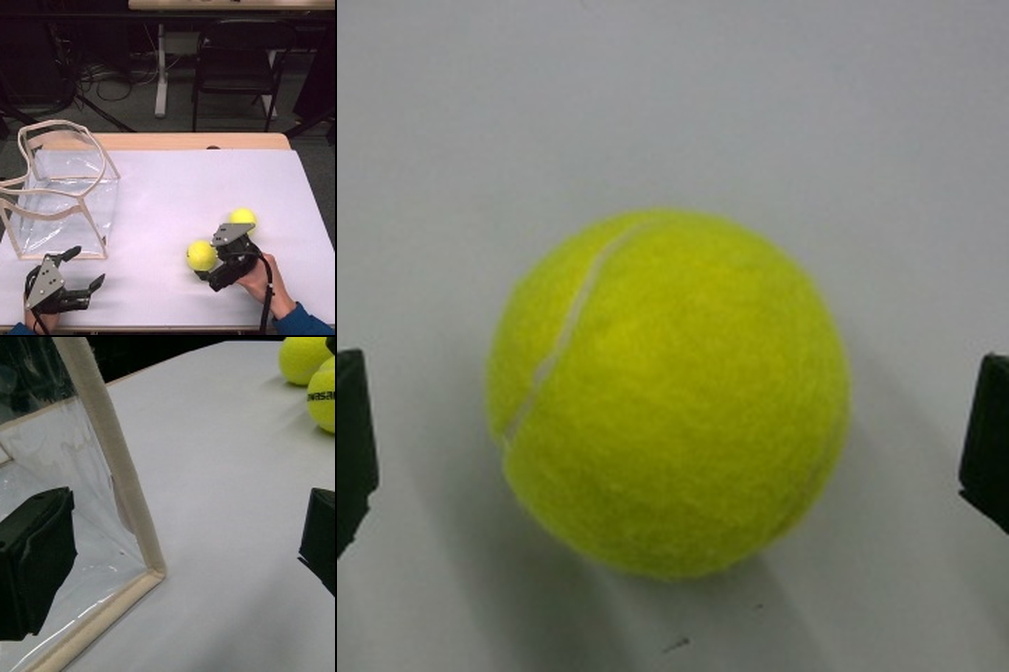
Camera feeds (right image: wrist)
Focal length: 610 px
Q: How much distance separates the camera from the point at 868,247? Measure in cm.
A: 17.8 cm
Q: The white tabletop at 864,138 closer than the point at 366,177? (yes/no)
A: No
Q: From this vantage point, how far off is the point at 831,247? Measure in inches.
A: 6.9 in
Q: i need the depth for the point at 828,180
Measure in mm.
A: 187 mm
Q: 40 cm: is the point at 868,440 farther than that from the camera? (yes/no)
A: No
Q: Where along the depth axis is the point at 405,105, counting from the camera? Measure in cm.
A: 18.2 cm
